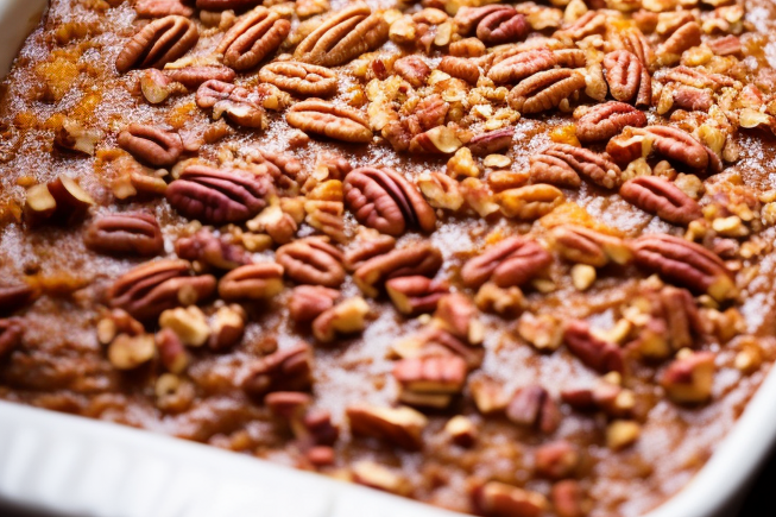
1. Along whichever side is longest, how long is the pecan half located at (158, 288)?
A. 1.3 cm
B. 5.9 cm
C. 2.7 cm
C. 2.7 cm
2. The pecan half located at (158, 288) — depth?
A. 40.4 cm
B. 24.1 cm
A. 40.4 cm
